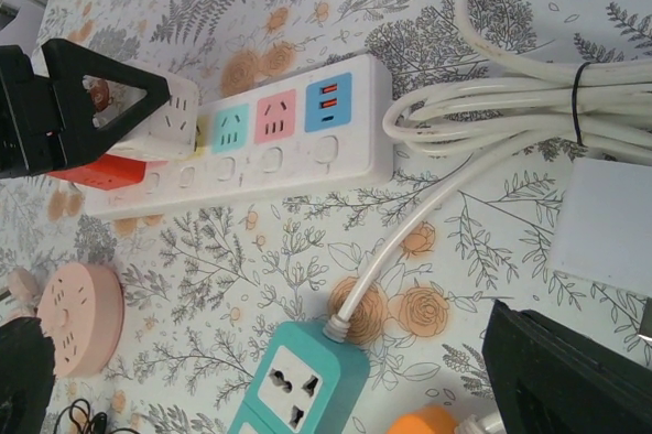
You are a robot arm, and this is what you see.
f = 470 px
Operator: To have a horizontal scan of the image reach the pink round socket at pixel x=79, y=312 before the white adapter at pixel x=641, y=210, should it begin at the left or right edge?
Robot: Left.
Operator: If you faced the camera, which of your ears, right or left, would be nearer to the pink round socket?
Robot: Right.
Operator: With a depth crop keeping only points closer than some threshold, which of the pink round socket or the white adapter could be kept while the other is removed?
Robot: The white adapter.
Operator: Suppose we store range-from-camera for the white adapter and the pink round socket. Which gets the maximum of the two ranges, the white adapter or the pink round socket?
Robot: The pink round socket.
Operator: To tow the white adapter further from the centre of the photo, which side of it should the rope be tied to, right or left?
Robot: Right.
